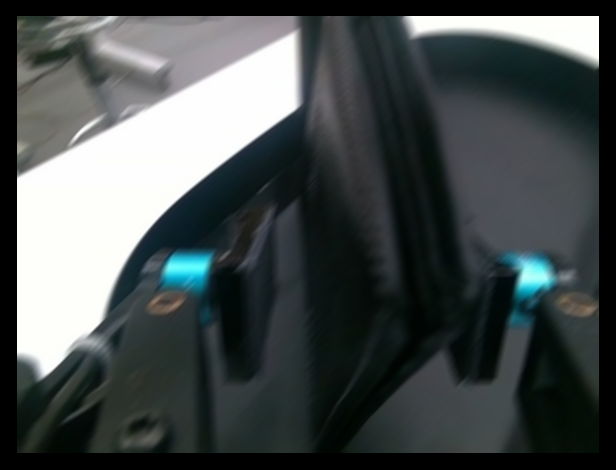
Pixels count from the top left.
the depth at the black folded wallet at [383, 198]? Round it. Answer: About 8 centimeters.
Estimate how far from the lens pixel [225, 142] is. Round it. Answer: About 24 centimeters.
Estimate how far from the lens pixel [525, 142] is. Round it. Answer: About 23 centimeters.
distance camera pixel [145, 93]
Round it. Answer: About 145 centimeters.
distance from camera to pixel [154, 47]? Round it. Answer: About 167 centimeters.
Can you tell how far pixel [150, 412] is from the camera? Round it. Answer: About 5 centimeters.
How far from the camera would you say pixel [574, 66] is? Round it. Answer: About 23 centimeters.
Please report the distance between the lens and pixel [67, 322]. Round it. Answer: About 16 centimeters.
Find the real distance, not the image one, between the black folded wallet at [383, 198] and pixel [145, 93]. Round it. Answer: About 159 centimeters.
